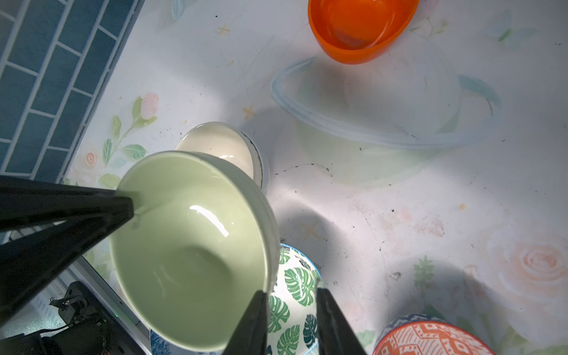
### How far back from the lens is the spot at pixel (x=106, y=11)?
about 14.7 inches

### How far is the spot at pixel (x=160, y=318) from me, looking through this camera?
about 5.2 inches

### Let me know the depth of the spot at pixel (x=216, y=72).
about 12.5 inches

